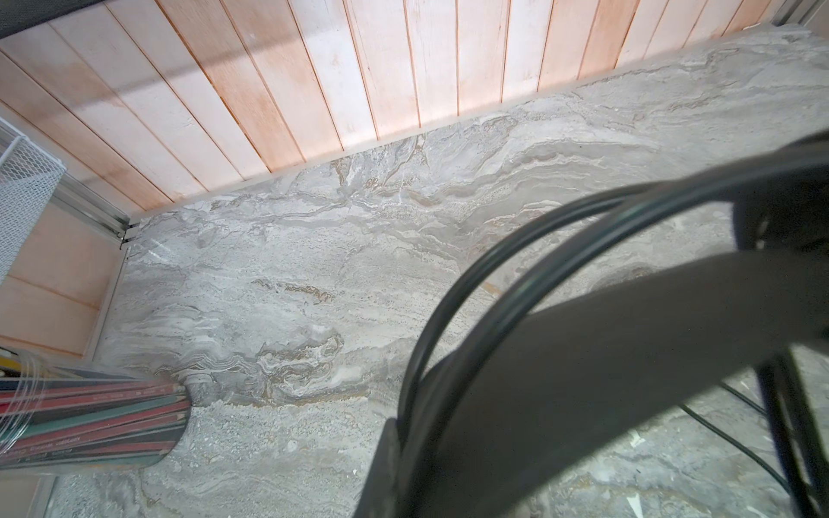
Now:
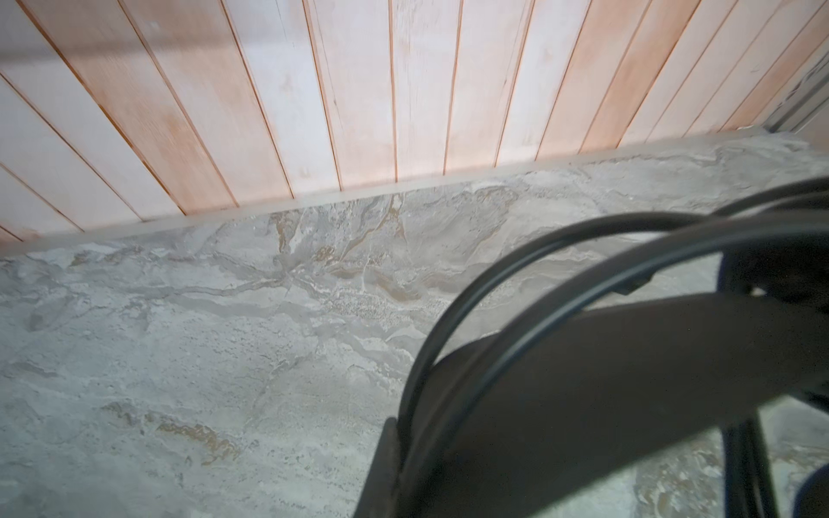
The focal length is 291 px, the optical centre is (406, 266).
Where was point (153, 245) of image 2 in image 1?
[257, 192]
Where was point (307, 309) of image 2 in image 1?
[364, 218]
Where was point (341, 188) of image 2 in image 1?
[377, 137]
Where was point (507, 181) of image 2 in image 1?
[509, 111]
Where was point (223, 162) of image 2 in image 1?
[294, 128]
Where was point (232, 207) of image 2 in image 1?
[301, 162]
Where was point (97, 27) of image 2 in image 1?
[220, 43]
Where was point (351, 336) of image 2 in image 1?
[395, 231]
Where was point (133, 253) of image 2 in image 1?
[246, 198]
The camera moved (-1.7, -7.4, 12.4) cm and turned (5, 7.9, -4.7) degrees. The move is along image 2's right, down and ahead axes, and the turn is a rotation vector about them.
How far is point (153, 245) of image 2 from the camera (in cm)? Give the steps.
Same point in image 1: (257, 192)
Lens distortion: small
Without the rotation = (257, 192) rotated by (-5, -7.9, 4.7) degrees = (212, 199)
Disparity in x = 212 - 153 = 59 px
Pixels from centre = 212 - 406 = -194 px
Depth = (focal length * move right - pixels from centre * move ahead) / disparity = (291 * (-1.7) - (-194) * 12.4) / 59 = (-494.7 - (-2405.6)) / 59 = 1910.9 / 59 = 32.4 cm
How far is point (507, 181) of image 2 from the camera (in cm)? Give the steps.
Same point in image 1: (509, 111)
Lens distortion: small, but non-square pixels can throw off triangulation
Depth by eye ≈ 37.7 cm
